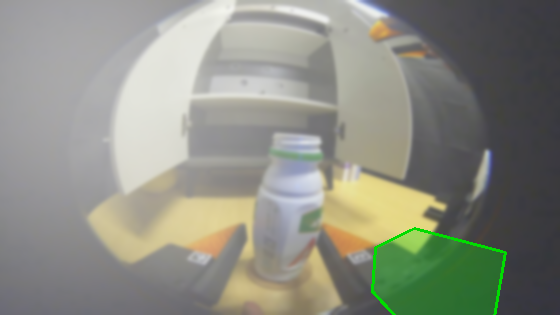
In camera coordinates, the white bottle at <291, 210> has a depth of 8.3 cm.
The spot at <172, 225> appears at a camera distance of 20.9 cm.
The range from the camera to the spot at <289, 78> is 56.7 cm.
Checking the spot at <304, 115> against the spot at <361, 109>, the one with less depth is the spot at <361, 109>.
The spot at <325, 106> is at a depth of 36.9 cm.
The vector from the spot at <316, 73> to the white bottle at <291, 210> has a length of 65.1 cm.
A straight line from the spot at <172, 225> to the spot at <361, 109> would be 56.0 cm long.
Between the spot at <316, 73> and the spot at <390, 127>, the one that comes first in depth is the spot at <390, 127>.
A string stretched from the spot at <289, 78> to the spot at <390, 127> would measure 53.4 cm.
